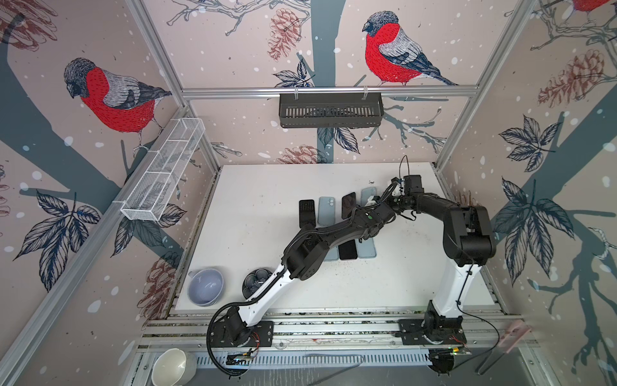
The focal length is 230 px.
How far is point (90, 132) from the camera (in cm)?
60.4
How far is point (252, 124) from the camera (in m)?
1.112
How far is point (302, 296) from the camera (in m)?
0.828
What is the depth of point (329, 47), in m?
0.877
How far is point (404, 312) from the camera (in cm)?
81.2
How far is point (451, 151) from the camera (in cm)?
119.3
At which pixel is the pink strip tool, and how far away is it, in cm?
(518, 330), 75.1 cm
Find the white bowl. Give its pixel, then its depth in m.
(174, 366), 0.685 m
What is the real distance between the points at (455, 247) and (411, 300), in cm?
37.5
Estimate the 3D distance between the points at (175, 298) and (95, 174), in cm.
49.4
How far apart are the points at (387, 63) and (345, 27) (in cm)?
21.0
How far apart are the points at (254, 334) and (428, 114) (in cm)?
112.1
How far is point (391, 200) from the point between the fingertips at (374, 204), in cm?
11.0
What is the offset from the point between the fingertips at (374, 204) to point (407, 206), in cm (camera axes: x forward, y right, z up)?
-19.8, 6.6, 0.5
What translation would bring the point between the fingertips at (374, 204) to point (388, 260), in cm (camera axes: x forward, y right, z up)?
-11.5, 2.5, -20.9
